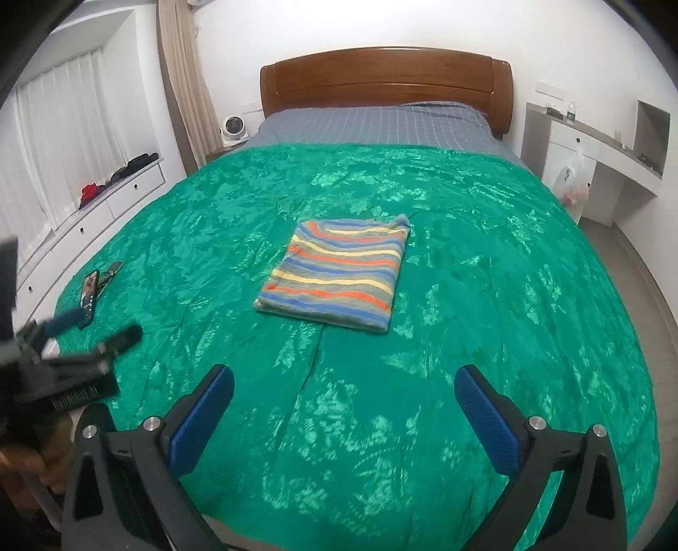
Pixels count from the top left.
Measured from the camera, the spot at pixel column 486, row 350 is 301 mm away.
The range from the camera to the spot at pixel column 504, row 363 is 285 mm.
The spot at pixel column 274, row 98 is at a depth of 1604 mm.
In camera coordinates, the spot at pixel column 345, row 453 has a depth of 239 mm.
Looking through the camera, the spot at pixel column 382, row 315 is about 345 mm away.
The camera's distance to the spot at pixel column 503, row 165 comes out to 805 mm.
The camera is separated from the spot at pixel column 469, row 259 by 420 mm.
